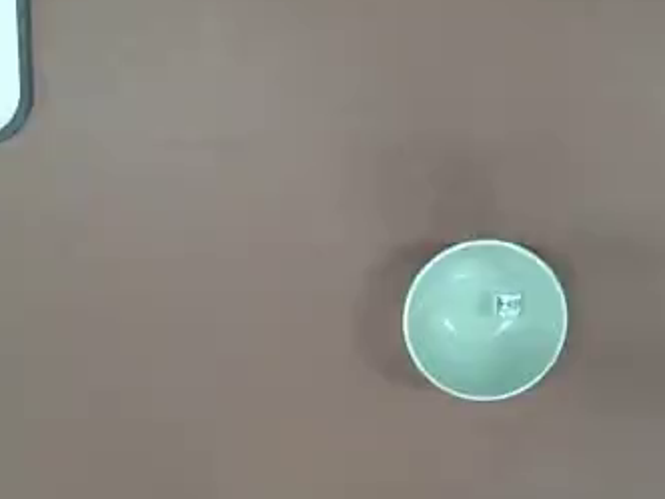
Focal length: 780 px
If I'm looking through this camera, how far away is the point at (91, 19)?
The camera is 61.9 cm from the point at (91, 19).

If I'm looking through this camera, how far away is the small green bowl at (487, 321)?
The camera is 60.5 cm from the small green bowl at (487, 321).

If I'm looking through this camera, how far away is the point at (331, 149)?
The camera is 61.5 cm from the point at (331, 149).

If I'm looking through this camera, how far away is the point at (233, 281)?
The camera is 63.1 cm from the point at (233, 281).

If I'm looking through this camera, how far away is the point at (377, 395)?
The camera is 63.1 cm from the point at (377, 395).

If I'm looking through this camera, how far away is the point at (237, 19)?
The camera is 61.1 cm from the point at (237, 19).

